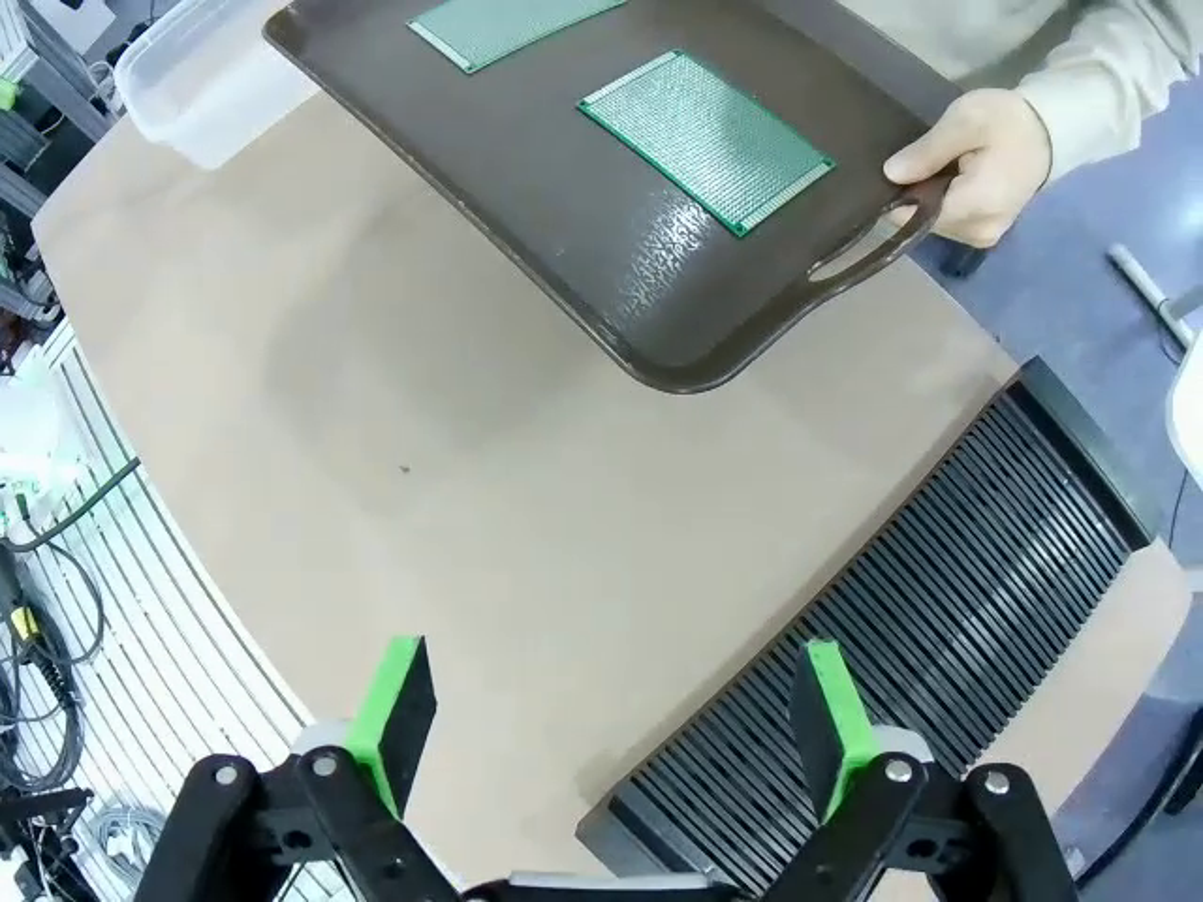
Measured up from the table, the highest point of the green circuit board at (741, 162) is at 19.2 cm.
